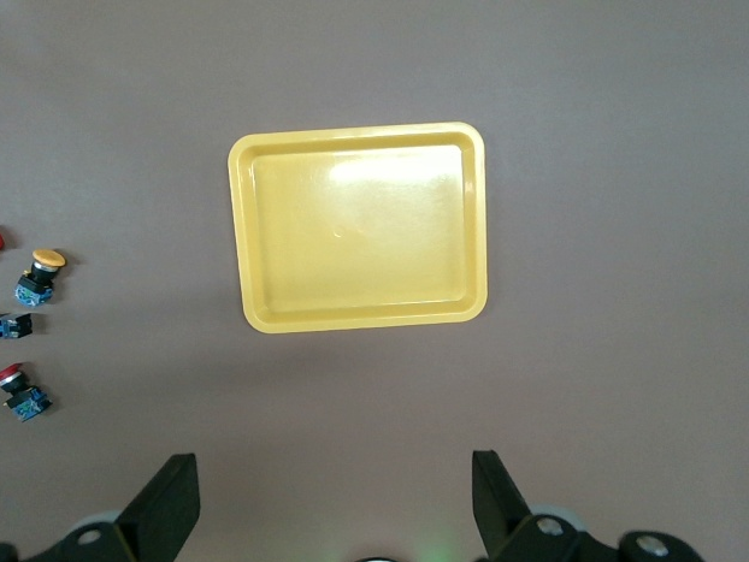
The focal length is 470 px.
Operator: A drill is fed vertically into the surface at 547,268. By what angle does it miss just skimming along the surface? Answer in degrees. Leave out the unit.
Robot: 90
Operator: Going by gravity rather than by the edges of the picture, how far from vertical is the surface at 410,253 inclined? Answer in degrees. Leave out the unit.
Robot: 90
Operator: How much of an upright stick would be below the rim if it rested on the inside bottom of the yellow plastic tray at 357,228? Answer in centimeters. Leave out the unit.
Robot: 2.3
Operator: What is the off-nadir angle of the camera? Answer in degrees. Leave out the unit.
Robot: 9
